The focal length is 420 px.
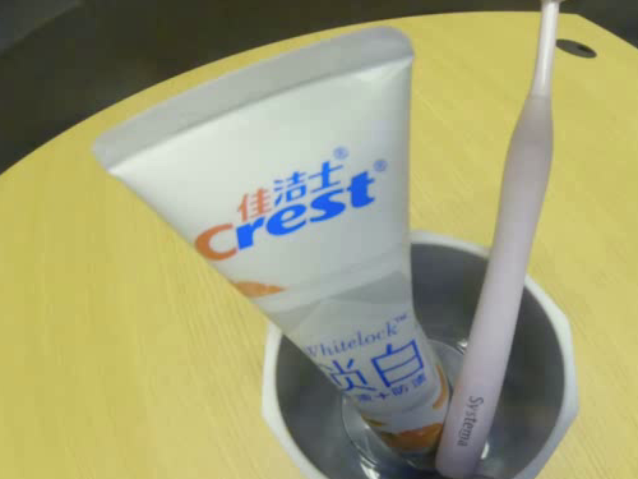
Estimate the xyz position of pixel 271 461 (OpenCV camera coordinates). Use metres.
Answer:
(-0.033, 0.133, 0.190)

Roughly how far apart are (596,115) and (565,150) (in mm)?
89

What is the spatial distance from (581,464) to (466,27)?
581mm

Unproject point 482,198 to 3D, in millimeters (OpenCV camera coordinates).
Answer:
(114, -36, 271)

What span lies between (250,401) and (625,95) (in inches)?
19.77

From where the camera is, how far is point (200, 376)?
0.231 metres

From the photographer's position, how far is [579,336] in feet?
0.638

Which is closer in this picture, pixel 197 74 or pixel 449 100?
pixel 449 100

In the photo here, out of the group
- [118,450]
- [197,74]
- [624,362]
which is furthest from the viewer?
[197,74]

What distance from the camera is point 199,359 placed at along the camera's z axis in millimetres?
238

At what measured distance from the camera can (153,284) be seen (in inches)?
11.14

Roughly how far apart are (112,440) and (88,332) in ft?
0.311

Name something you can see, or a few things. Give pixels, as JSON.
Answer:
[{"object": "toothpaste tube", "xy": [301, 226]}]

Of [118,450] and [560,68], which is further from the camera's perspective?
[560,68]

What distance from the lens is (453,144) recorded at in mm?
312

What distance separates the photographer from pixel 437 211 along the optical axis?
0.889ft

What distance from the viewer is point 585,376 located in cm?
17.9

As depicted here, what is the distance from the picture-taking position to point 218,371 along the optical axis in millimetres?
230
